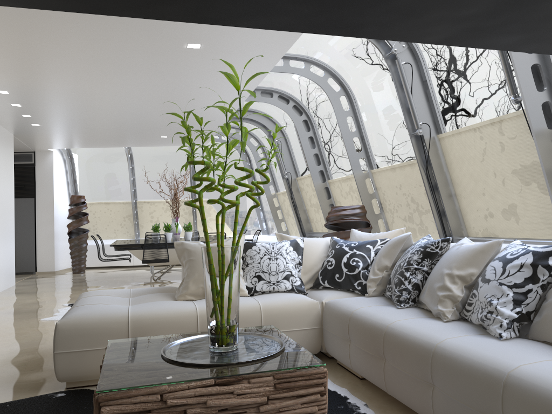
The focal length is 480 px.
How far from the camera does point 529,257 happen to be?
2.29 m

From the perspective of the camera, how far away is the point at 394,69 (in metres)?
5.03

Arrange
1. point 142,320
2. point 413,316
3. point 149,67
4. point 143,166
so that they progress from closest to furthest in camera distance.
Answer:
point 413,316 → point 142,320 → point 149,67 → point 143,166

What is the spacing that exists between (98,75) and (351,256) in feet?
12.9

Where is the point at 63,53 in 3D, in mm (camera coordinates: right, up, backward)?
(-2239, 1620, -5033)

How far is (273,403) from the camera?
2030 mm

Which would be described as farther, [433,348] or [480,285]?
[480,285]

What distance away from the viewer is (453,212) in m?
5.06

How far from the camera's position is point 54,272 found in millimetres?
11245

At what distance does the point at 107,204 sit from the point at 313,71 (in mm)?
7819

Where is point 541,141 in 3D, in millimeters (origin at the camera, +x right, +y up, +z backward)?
(1998, 493, -3598)

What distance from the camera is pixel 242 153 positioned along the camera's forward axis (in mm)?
12240

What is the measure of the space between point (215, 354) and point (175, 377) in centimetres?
35

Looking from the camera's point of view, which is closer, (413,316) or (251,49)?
(413,316)

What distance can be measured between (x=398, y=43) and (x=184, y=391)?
4.21 metres

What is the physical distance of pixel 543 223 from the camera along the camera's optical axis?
4.09 m

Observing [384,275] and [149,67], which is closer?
[384,275]

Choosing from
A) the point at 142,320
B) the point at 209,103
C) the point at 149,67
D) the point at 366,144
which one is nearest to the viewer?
the point at 142,320

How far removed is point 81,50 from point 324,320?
12.2 feet

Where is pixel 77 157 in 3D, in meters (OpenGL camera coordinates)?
(-5.09, 1.26, -12.24)

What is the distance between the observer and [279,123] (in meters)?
9.31

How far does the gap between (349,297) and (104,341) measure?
1722 millimetres

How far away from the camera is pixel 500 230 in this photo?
459 centimetres
